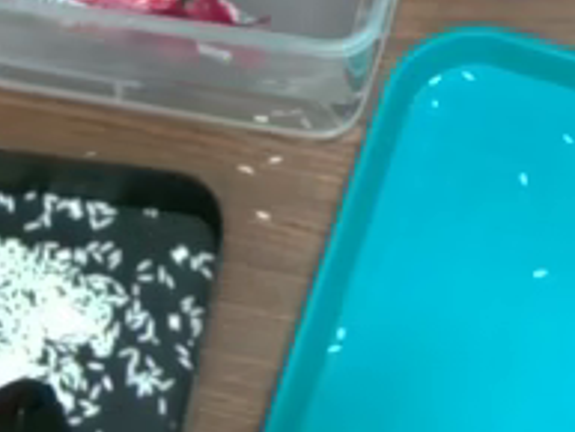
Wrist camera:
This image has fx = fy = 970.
How far would I have to move to get from the black tray at 132,213 to the surface at 233,7 in a straight line? About 10.8cm.
At what distance from the camera does the black tray at 132,213 appear? About 47.8cm.
What's the distance to the surface at 367,379 from the camera position? About 44.7cm.
What's the straight distance from the surface at 224,1 over to the surface at 52,227? About 13.0cm.
Depth estimate for the surface at 233,7, please. About 48.5cm.
between the surface at 99,19 and the surface at 385,236 which is further from camera The surface at 385,236.
Please report the distance between the lens and the surface at 564,138. About 46.0cm.
Tell me how far into the scene the surface at 52,227 sits, measured from the camera. About 47.9cm.
